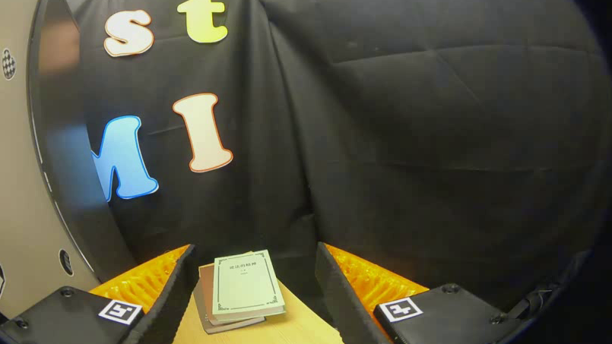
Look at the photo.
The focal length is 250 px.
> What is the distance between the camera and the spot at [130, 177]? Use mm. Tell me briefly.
Estimated at 637 millimeters.
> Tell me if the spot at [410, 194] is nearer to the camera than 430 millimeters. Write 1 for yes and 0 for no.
0
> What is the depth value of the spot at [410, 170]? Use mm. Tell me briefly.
The depth is 690 millimeters.
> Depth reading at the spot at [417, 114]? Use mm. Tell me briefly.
Around 626 millimeters.
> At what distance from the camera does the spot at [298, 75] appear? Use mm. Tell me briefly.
I'd estimate 802 millimeters.
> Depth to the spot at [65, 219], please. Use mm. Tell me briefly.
218 millimeters, roughly.
